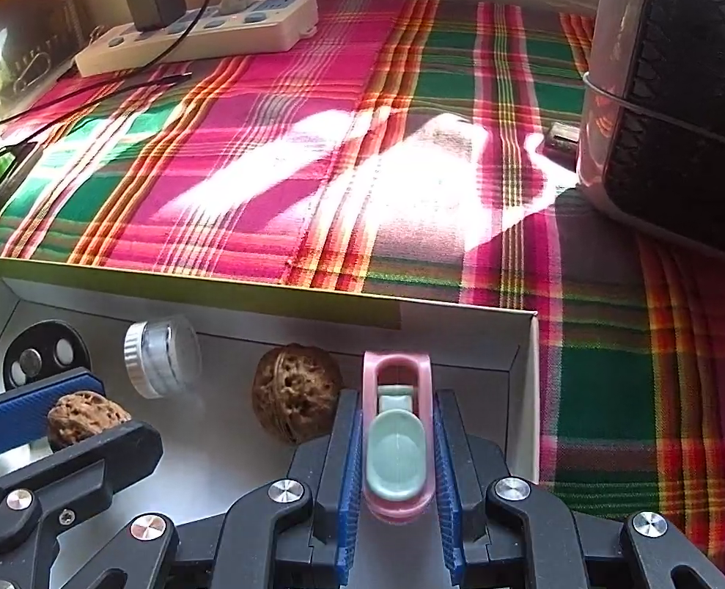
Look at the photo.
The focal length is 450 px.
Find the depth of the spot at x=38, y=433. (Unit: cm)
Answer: Roughly 11.7 cm.
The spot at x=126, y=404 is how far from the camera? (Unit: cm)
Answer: That's 15.0 cm.
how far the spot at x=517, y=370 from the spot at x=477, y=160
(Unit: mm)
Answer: About 120 mm.
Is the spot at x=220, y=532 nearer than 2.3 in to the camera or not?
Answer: Nope
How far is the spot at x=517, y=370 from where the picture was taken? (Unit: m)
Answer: 0.128 m from the camera.
